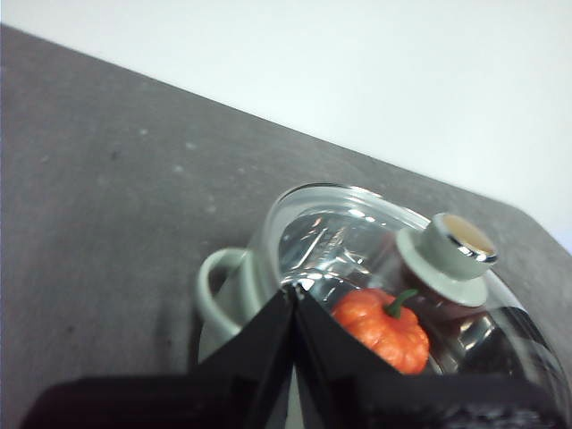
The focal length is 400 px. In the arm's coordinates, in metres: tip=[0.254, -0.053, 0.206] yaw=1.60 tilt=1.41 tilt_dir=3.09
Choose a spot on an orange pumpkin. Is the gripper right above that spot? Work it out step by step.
Orange pumpkin: pixel (384, 330)
Where the gripper would land: below the picture
Error right in the picture ≈ 0.116 m
Error up in the picture ≈ 0.110 m
Picture right, in the arm's axes = (cos(yaw), sin(yaw)) = (cos(1.60), sin(1.60)) = (-0.029, 1.000)
Picture up, in the arm's axes = (-sin(yaw), cos(yaw)) = (-1.000, -0.029)
Move = error right × picture right + error up × picture up = 0.116 × (-0.029, 1.000) + 0.110 × (-1.000, -0.029) = (-0.113, 0.113) m
Goal = tip + move = (0.254, -0.053) + (-0.113, 0.113) = (0.141, 0.060) m
Distance to move = √((-0.113)² + 0.113²) = 0.160 m
Lined up (within 0.02 m)? 0.160 ≥ 0.02, so no
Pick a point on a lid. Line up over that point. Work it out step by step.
Lid: pixel (357, 242)
Where the gripper would land: below the picture
Error right in the picture ≈ 0.110 m
Error up in the picture ≈ 0.213 m
Picture right, in the arm's axes = (cos(yaw), sin(yaw)) = (cos(1.60), sin(1.60)) = (-0.029, 1.000)
Picture up, in the arm's axes = (-sin(yaw), cos(yaw)) = (-1.000, -0.029)
Move = error right × picture right + error up × picture up = 0.110 × (-0.029, 1.000) + 0.213 × (-1.000, -0.029) = (-0.216, 0.104) m
Goal = tip + move = (0.254, -0.053) + (-0.216, 0.104) = (0.038, 0.051) m
Distance to move = √((-0.216)² + 0.104²) = 0.240 m
Lined up already (within 0.02 m)? 0.240 ≥ 0.02, so no
